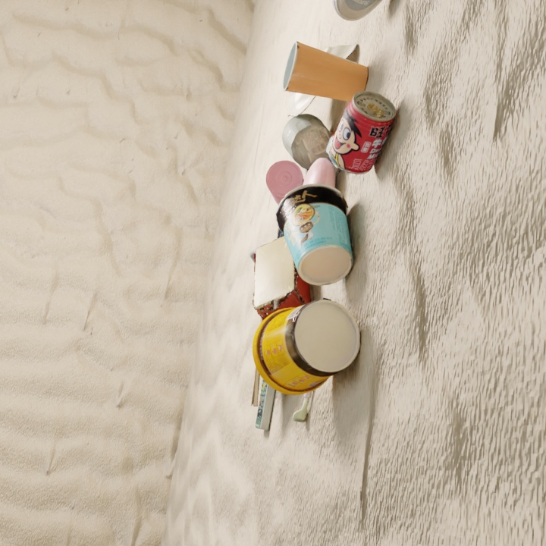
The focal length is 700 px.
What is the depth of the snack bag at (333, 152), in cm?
113.5
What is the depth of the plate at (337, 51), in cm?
125.7
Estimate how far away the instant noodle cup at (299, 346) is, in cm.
90.4
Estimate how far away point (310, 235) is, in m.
0.943
